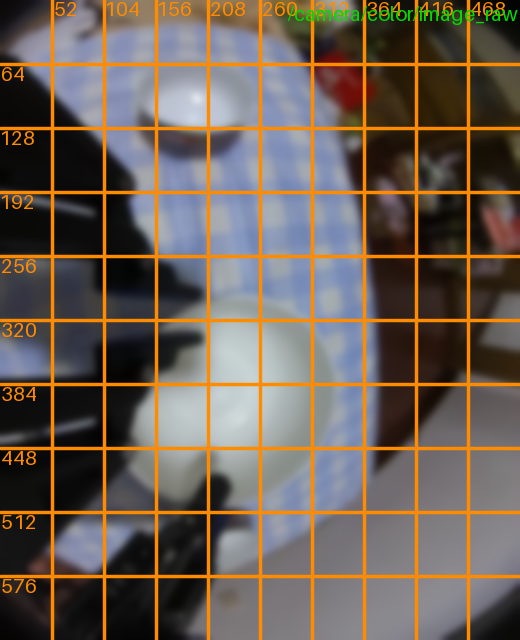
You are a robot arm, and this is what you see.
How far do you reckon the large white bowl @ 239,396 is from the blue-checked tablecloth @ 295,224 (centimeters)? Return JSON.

{"estimate_cm": 16.7}

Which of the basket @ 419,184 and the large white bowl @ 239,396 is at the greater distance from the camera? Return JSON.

{"estimate": "basket"}

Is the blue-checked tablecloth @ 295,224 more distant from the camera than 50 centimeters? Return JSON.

{"estimate": false}

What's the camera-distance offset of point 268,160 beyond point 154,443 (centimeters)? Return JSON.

{"estimate_cm": 8.0}

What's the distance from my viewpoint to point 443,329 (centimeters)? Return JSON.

{"estimate_cm": 133.3}

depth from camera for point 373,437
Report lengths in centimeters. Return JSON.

{"estimate_cm": 34.1}

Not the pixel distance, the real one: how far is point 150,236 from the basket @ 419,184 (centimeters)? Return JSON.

{"estimate_cm": 103.0}

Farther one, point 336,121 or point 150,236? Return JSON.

{"estimate": "point 336,121"}

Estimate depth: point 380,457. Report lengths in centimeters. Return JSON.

{"estimate_cm": 105.2}

